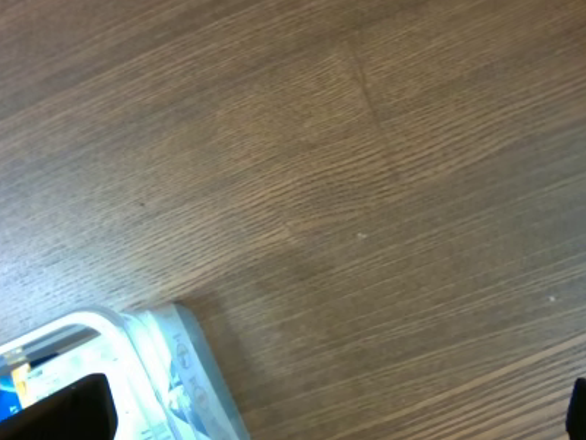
Estimate the camera's range to point (342,187). In millimeters, please. A rough figure will do.
=> The camera is 293 millimetres from point (342,187).
Estimate the camera's range to point (344,256). In millimeters, please. A rough figure will do.
=> The camera is 292 millimetres from point (344,256).
Estimate the camera's range to point (252,79). In millimeters, please. A rough figure will do.
=> The camera is 307 millimetres from point (252,79).
Estimate the camera's range to point (146,399). In millimeters, please. A rough figure will do.
=> The camera is 240 millimetres from point (146,399).
Estimate the camera's range to point (193,240). In millimeters, please. A rough figure will do.
=> The camera is 310 millimetres from point (193,240).
Estimate the camera's range to point (465,315). In millimeters, please. A rough figure will do.
=> The camera is 277 millimetres from point (465,315).
